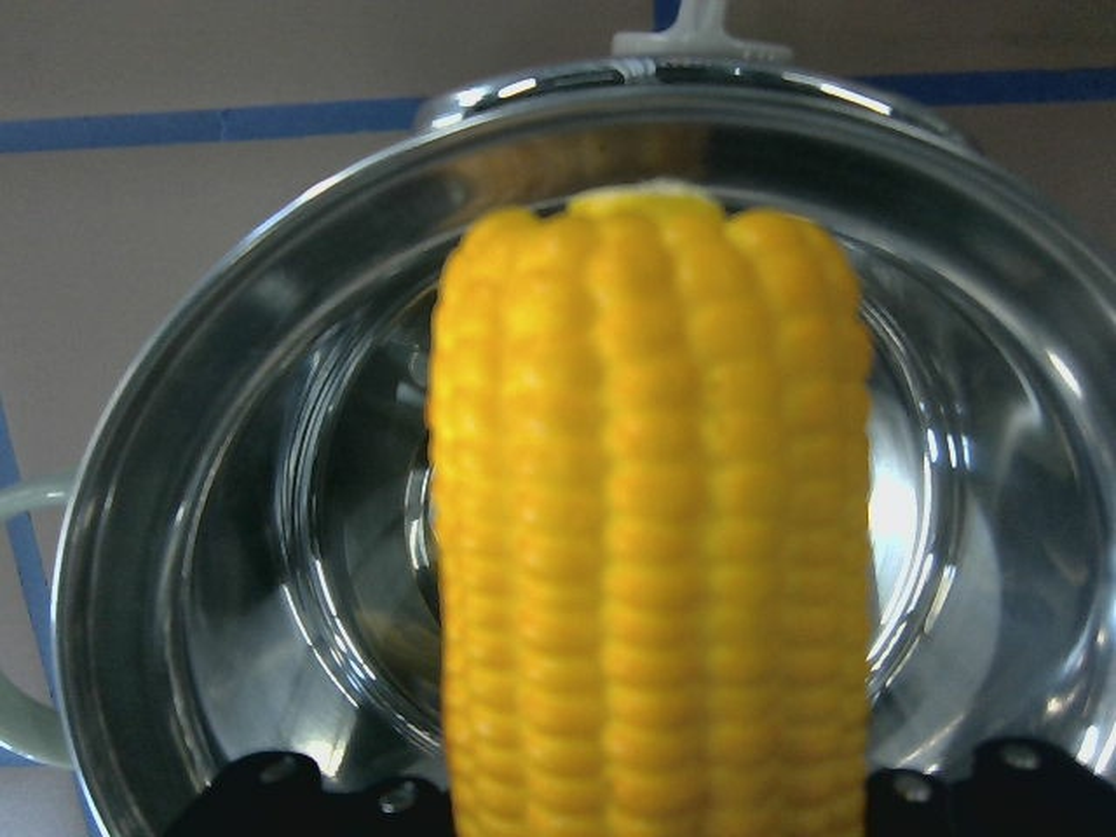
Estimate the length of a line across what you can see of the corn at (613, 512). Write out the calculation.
Real span: about 5.0 cm
Opposite edges: (436, 512), (865, 512)
Span in pixels = 865 - 436 = 429 px
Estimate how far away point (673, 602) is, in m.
0.087
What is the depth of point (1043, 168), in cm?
25.9
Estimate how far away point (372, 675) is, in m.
0.256
